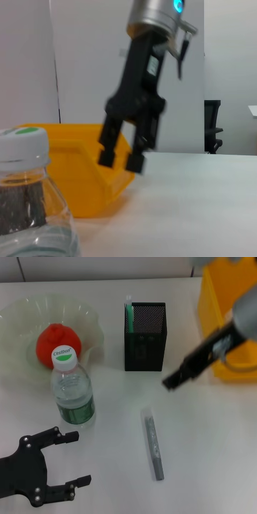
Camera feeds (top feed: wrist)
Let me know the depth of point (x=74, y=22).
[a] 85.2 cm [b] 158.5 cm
[a]
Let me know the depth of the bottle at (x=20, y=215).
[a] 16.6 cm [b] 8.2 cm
[a]
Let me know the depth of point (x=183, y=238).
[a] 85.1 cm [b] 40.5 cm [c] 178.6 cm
[b]
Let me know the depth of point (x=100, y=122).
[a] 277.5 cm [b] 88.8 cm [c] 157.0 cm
[b]
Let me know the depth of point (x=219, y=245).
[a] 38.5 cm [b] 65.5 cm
[a]
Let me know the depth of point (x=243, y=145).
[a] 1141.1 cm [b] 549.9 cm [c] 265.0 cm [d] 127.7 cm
[c]
